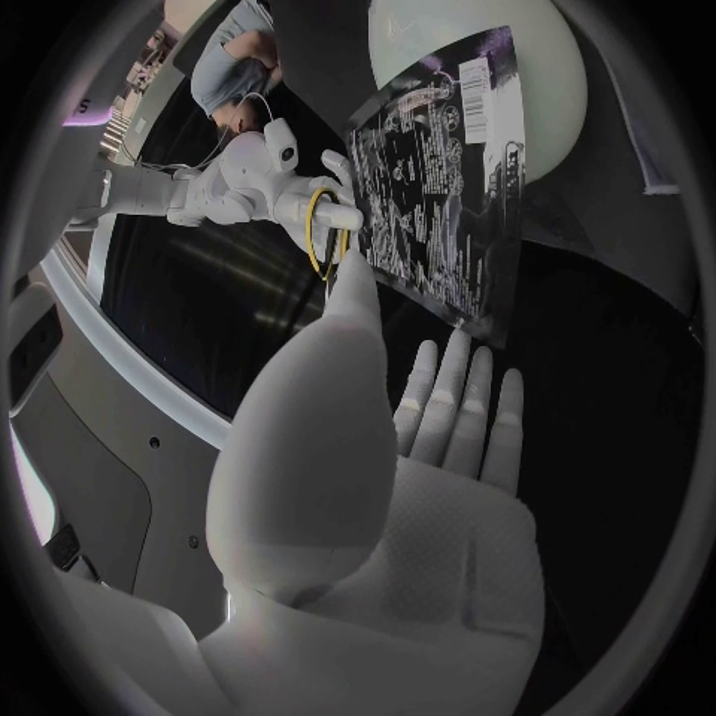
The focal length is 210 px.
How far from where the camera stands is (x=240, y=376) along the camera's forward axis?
132.2 centimetres

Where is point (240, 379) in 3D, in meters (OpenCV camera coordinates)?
(-0.878, 0.127, 1.332)

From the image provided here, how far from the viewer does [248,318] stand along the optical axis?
45.57 inches

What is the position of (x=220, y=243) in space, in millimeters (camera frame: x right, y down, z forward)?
(-808, -529, 929)

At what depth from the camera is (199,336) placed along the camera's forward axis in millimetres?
1127

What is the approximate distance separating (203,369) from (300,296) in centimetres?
88.8

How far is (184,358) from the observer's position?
3.845 ft

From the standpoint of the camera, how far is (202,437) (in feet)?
3.920

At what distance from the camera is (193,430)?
1.164m

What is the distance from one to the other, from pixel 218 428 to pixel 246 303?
0.867 metres

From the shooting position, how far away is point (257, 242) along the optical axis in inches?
38.87

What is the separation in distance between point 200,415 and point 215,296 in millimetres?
795

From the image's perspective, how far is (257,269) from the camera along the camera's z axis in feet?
3.444

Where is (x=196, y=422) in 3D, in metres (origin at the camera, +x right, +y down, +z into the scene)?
(-1.257, 0.398, 1.216)

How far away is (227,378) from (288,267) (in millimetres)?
815

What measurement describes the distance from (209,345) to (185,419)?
0.520m

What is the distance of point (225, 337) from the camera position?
1.178 metres

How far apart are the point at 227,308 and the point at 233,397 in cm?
59.7
